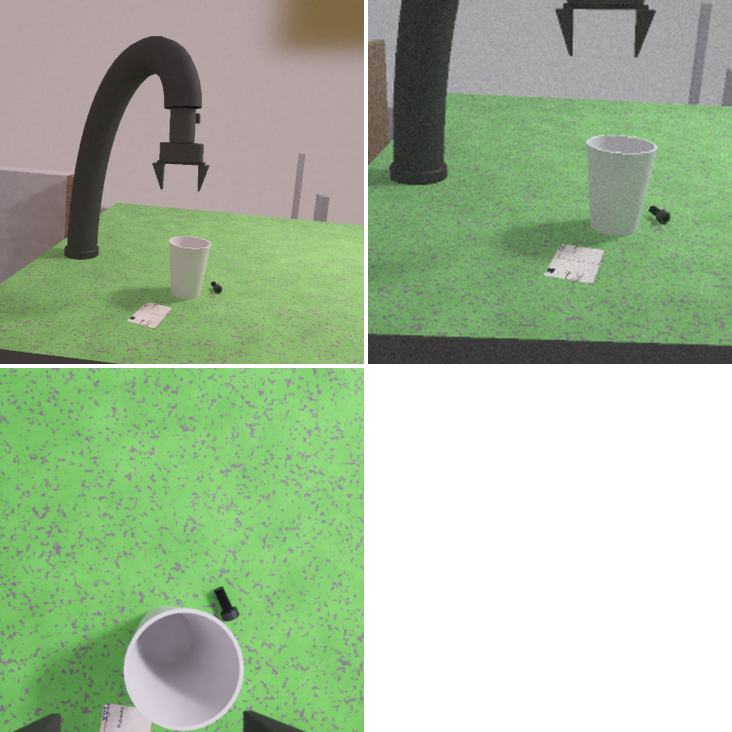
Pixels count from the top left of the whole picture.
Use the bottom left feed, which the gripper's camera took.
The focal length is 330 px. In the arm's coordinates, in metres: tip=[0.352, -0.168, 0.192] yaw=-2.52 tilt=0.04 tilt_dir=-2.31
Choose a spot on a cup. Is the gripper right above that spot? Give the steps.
Cup: at (183, 668)
Spot straight below the gripper: (138, 634)
Offset right in the image ≈ 0.045 m
Offset up in the image ≈ -0.041 m
Image right, in the arm's axes = (cos(yaw), sin(yaw)) = (cos(-2.52), sin(-2.52)) = (-0.813, -0.582)
Image up, in the arm's axes = (-sin(yaw), cos(yaw)) = (0.582, -0.813)
Move = offset right * image right + offset up * image up = 0.045 * (-0.813, -0.582) + (-0.041) * (0.582, -0.813) = (-0.060, 0.007) m
Target = tip + move = (0.352, -0.168) + (-0.060, 0.007) = (0.292, -0.161) m
Distance to move = sqrt((-0.060)^2 + 0.007^2) = 0.060 m
Lined up (within 0.02 m)? 0.060 >= 0.02, so no
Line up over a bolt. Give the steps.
Bolt: at (226, 605)
Spot straight below the gripper: (138, 634)
Offset right in the image ≈ 0.094 m
Offset up in the image ≈ 0.019 m
Image right, in the arm's axes = (cos(yaw), sin(yaw)) = (cos(-2.52), sin(-2.52)) = (-0.813, -0.582)
Image up, in the arm's axes = (-sin(yaw), cos(yaw)) = (0.582, -0.813)
Move = offset right * image right + offset up * image up = 0.094 * (-0.813, -0.582) + 0.019 * (0.582, -0.813) = (-0.065, -0.070) m
Target = tip + move = (0.352, -0.168) + (-0.065, -0.070) = (0.287, -0.238) m
Distance to move = sqrt((-0.065)^2 + (-0.070)^2) = 0.096 m
Lined up before the move (within 0.02 m)? 0.096 >= 0.02, so no
